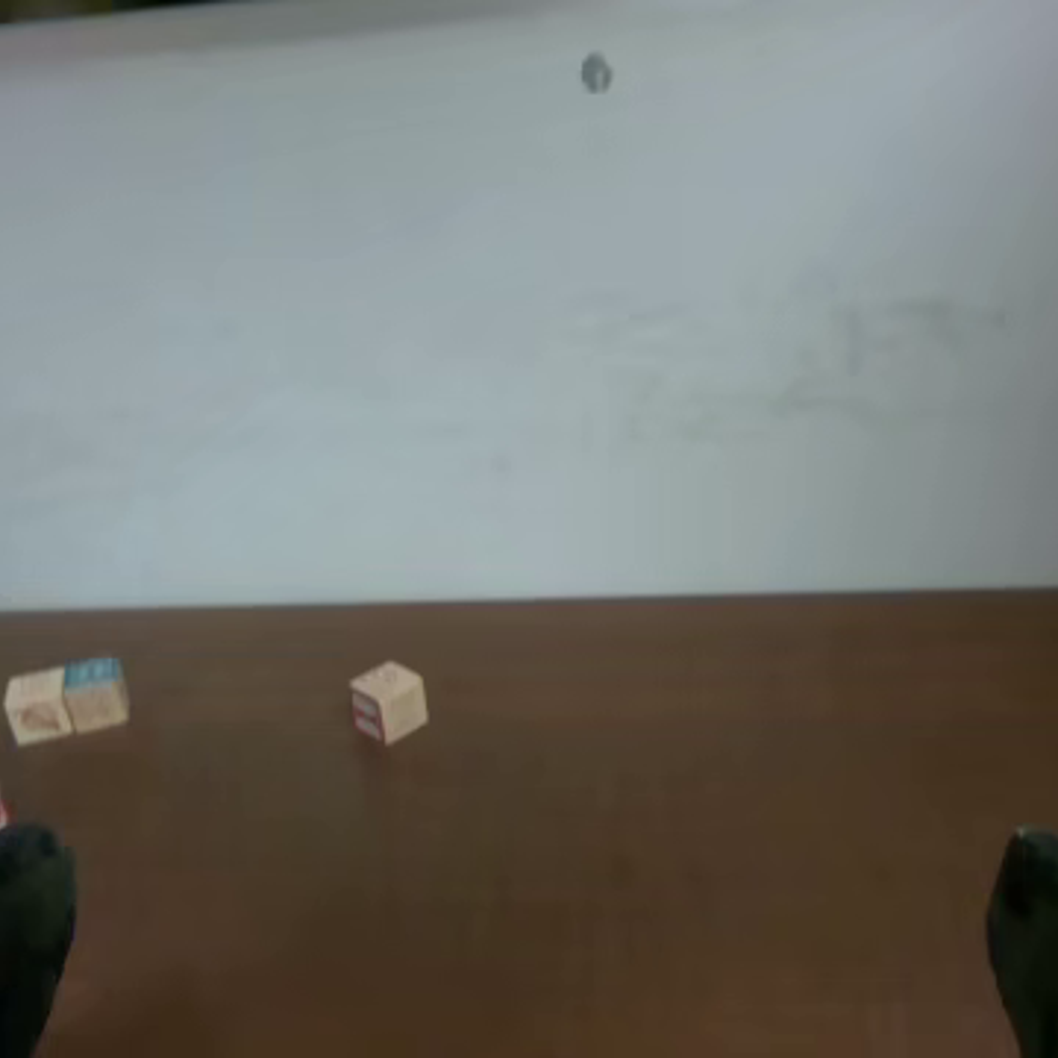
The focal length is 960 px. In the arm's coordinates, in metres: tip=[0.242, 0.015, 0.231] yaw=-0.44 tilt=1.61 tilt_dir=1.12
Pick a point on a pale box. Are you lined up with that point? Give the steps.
Pale box: at (389, 692)
Going straight down, the gripper lands: below the image
Gap right in the image ≈ -0.094 m
Gap up in the image ≈ 0.380 m
Image right, in the arm's axes = (cos(yaw), sin(yaw)) = (cos(-0.44), sin(-0.44)) = (0.905, -0.426)
Image up, in the arm's axes = (-sin(yaw), cos(yaw)) = (0.426, 0.905)
Move = gap right × image right + gap up × image up = -0.094 × (0.905, -0.426) + 0.380 × (0.426, 0.905) = (0.077, 0.384) m
Target = tip + move = (0.242, 0.015) + (0.077, 0.384) = (0.319, 0.399) m
Distance to move = √(0.077² + 0.384²) = 0.392 m
Lined up (within 0.02 m)? 0.392 ≥ 0.02, so no
